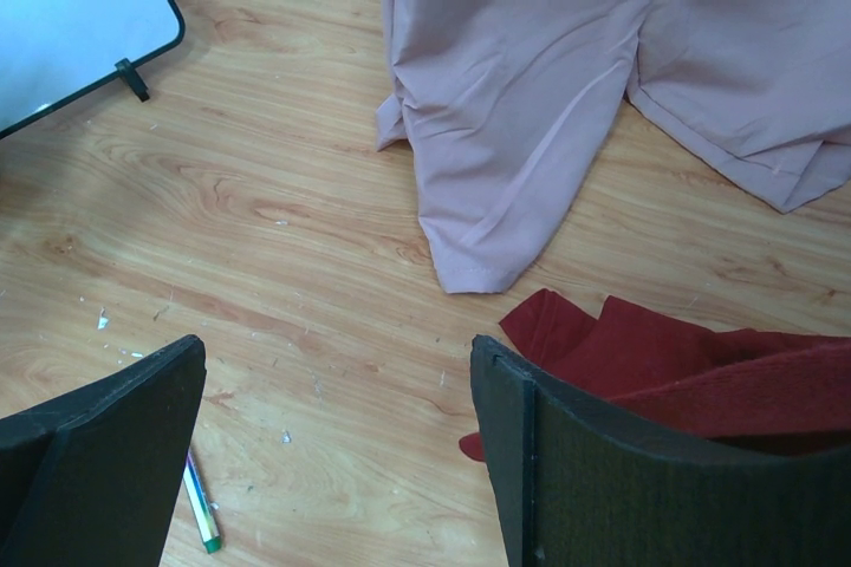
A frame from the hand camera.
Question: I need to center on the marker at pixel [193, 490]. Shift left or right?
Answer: Left.

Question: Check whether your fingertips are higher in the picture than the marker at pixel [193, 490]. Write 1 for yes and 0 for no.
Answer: 1.

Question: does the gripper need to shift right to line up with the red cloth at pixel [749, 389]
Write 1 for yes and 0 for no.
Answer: 1

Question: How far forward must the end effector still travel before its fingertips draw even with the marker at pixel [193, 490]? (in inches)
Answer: 1.1 in.

